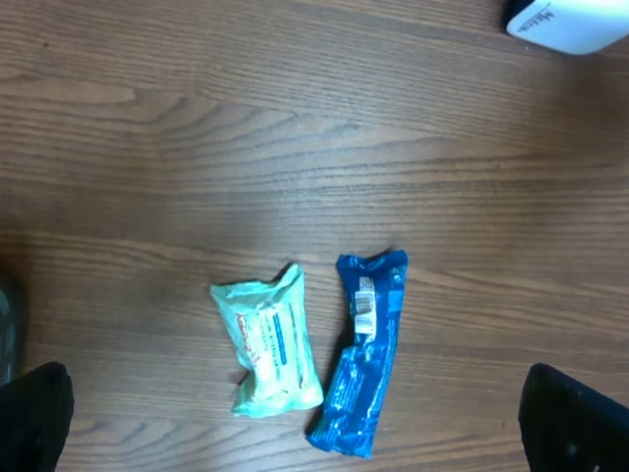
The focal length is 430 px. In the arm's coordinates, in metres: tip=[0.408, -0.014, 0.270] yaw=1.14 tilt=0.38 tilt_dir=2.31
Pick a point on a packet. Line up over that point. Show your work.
Packet: pixel (260, 306)
Going straight down, the gripper lands at: (239, 241)
Offset right in the image ≈ 0.015 m
Offset up in the image ≈ -0.049 m
Image right, in the arm's axes = (cos(yaw), sin(yaw)) = (cos(1.14), sin(1.14)) = (0.418, 0.909)
Image up, in the arm's axes = (-sin(yaw), cos(yaw)) = (-0.909, 0.418)
Move = offset right × image right + offset up × image up = 0.015 × (0.418, 0.909) + (-0.049) × (-0.909, 0.418) = (0.051, -0.007) m
New position = tip + move = (0.408, -0.014) + (0.051, -0.007) = (0.459, -0.021) m
Length of the move = √(0.051² + (-0.007)²) = 0.051 m
Lined up to begin with (within 0.02 m)? 0.051 ≥ 0.02, so no
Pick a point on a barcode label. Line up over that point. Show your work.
Barcode label: pixel (364, 295)
Going straight down, the gripper lands at: (239, 241)
Offset right in the image ≈ 0.104 m
Offset up in the image ≈ -0.042 m
Image right, in the arm's axes = (cos(yaw), sin(yaw)) = (cos(1.14), sin(1.14)) = (0.418, 0.909)
Image up, in the arm's axes = (-sin(yaw), cos(yaw)) = (-0.909, 0.418)
Move = offset right × image right + offset up × image up = 0.104 × (0.418, 0.909) + (-0.042) × (-0.909, 0.418) = (0.082, 0.077) m
New position = tip + move = (0.408, -0.014) + (0.082, 0.077) = (0.490, 0.063) m
Length of the move = √(0.082² + 0.077²) = 0.112 m
Lined up to begin with (within 0.02 m)? 0.112 ≥ 0.02, so no
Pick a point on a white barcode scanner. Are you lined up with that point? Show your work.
White barcode scanner: pixel (574, 26)
Going straight down, the gripper lands at: (239, 241)
Offset right in the image ≈ 0.267 m
Offset up in the image ≈ 0.181 m
Image right, in the arm's axes = (cos(yaw), sin(yaw)) = (cos(1.14), sin(1.14)) = (0.418, 0.909)
Image up, in the arm's axes = (-sin(yaw), cos(yaw)) = (-0.909, 0.418)
Move = offset right × image right + offset up × image up = 0.267 × (0.418, 0.909) + 0.181 × (-0.909, 0.418) = (-0.053, 0.318) m
New position = tip + move = (0.408, -0.014) + (-0.053, 0.318) = (0.355, 0.304) m
Length of the move = √((-0.053)² + 0.318²) = 0.322 m
Lined up (within 0.02 m)? 0.322 ≥ 0.02, so no
